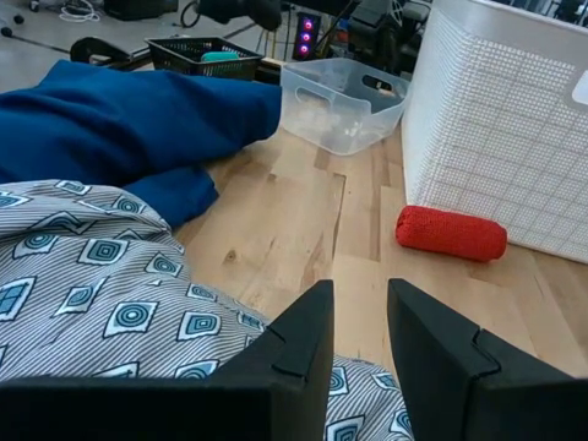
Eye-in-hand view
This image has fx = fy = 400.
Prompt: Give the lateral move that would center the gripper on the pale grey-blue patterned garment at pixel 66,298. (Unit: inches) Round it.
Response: left by 5 inches

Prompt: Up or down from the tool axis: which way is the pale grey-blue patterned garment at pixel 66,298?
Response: down

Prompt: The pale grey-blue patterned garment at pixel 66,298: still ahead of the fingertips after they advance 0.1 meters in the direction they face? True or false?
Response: false

